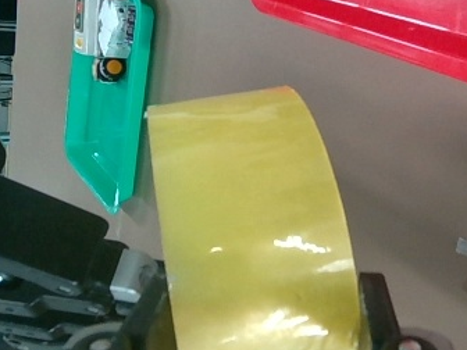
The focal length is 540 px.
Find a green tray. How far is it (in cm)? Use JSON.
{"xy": [103, 120], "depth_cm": 87.2}
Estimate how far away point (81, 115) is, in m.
0.935
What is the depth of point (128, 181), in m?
0.778
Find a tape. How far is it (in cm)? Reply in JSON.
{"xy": [257, 249], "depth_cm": 13.5}
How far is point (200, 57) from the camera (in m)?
0.632
